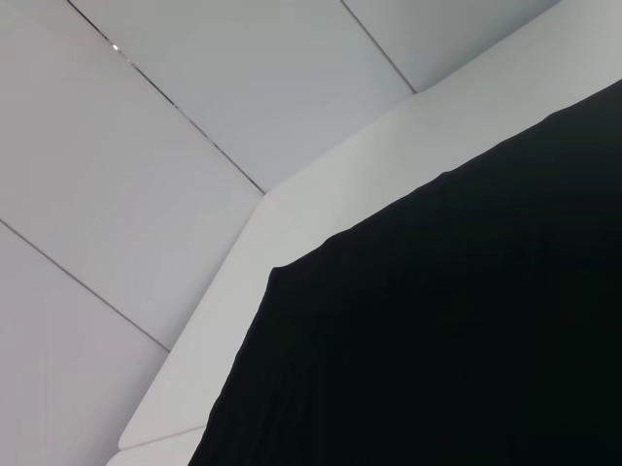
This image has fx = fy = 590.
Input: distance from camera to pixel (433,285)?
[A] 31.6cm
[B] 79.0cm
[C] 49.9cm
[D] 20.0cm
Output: [C]
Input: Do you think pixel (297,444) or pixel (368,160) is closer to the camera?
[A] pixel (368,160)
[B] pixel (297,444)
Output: [B]
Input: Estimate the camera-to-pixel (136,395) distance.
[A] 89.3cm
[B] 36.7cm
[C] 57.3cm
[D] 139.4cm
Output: [A]
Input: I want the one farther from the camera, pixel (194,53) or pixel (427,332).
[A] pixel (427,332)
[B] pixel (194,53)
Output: [B]
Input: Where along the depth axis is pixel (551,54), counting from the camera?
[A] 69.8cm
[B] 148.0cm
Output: [A]
